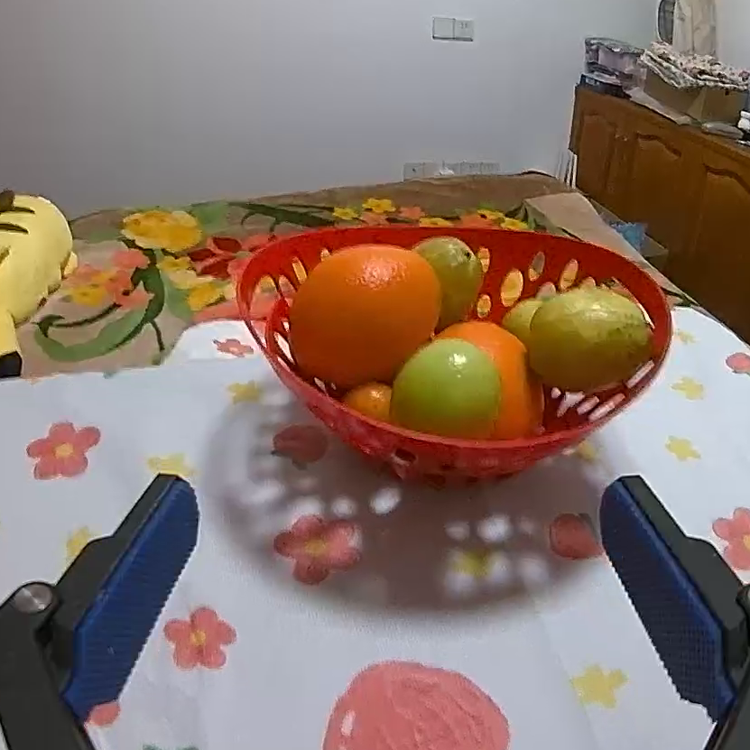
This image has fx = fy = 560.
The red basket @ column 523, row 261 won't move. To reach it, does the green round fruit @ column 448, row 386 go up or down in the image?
up
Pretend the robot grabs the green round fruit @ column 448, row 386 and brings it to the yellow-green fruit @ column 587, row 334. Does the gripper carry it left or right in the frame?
right
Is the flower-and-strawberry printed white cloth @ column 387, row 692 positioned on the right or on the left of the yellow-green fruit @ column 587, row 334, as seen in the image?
left
